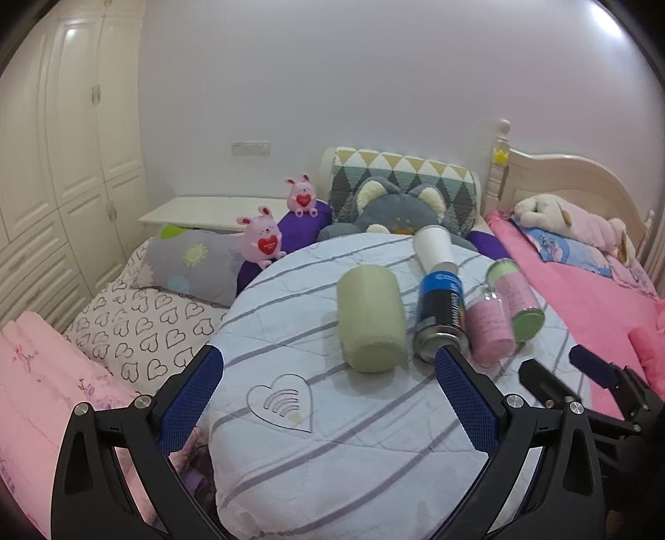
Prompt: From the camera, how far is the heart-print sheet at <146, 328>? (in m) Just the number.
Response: 0.790

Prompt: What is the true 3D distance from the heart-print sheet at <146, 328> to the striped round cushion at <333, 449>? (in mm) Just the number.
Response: 929

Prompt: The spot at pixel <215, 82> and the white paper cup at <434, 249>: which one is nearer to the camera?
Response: white paper cup at <434, 249>

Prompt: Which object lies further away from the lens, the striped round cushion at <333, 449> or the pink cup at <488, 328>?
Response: pink cup

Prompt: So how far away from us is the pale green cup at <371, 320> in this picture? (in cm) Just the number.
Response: 23.8

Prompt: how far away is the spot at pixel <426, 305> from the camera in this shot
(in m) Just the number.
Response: 0.279

